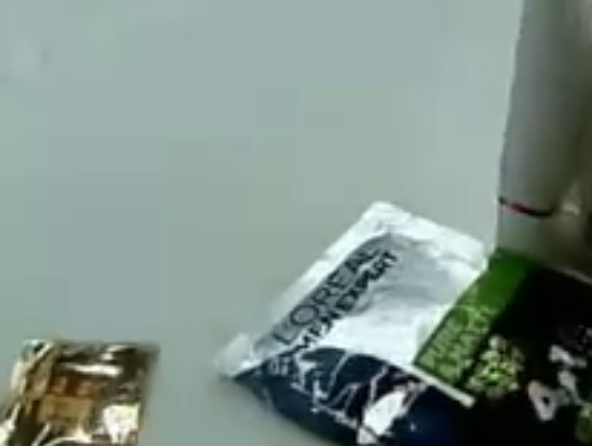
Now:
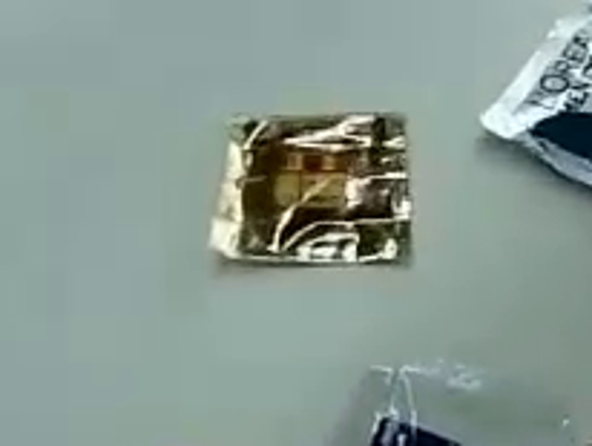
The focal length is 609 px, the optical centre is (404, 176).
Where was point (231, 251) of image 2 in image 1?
out of view
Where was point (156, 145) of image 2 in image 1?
out of view
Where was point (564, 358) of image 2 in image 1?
out of view
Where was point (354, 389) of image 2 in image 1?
out of view
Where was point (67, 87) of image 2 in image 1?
out of view
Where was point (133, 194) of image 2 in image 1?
out of view
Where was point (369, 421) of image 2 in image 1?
out of view
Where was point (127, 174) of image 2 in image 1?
out of view
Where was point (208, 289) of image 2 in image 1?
out of view
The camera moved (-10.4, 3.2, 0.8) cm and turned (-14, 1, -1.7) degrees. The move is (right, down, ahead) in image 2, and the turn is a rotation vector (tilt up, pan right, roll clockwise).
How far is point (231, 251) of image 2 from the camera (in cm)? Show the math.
In image 1: out of view, so can't triangulate
Estimated depth: about 18.4 cm
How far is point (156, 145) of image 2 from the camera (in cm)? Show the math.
In image 1: out of view, so can't triangulate
Estimated depth: about 21.0 cm
